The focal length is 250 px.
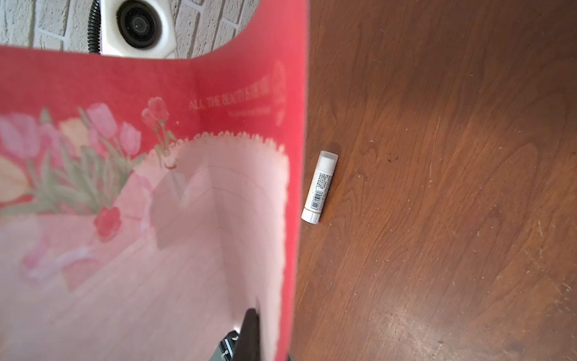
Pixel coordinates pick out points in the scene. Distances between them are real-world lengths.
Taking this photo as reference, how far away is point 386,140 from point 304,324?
262 mm

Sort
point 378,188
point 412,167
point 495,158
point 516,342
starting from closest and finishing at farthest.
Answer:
point 516,342 → point 495,158 → point 412,167 → point 378,188

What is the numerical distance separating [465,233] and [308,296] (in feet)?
0.700

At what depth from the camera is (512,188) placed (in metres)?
0.228

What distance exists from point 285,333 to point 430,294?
23.2 centimetres

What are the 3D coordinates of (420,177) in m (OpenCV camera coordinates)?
(0.135, -0.003, 0.282)

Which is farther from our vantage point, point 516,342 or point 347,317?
point 347,317

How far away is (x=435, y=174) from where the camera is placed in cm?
27.2

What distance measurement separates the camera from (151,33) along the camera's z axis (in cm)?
12.6

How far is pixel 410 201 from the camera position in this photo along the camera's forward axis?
286mm

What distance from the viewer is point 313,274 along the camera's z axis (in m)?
0.372

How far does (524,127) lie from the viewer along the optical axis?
0.228 meters

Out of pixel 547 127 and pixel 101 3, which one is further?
pixel 547 127

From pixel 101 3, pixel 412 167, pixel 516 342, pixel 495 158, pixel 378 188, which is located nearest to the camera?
pixel 101 3

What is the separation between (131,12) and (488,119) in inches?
11.29

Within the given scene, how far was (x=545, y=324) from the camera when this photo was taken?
203mm

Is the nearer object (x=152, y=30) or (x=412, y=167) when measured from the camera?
(x=152, y=30)

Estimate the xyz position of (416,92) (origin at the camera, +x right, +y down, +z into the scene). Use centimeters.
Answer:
(14.0, -9.3, 30.1)

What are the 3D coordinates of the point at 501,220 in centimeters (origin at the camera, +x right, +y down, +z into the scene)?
(17.1, 3.1, 22.9)

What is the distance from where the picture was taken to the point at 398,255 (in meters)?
0.286

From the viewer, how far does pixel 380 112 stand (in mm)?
332

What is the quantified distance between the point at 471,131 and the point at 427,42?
11.1 cm

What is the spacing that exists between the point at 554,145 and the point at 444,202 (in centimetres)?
8.2
